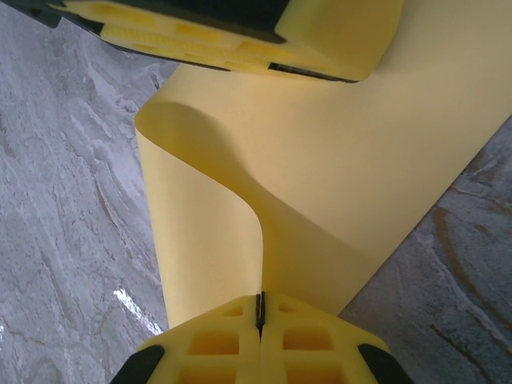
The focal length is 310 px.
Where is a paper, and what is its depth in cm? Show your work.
Location: (340, 166)
Endpoints: (147, 195), (490, 136)
Size in the image = sqrt((490 - 147)**2 + (195 - 136)**2) = 348 px
Actual size ~ 10.7 cm
Depth = focal length * actual size / size in the image = 310 * 10.7 / 348 = 9.5 cm
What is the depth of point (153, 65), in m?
0.12
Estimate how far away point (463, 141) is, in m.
0.07
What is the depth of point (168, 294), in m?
0.12
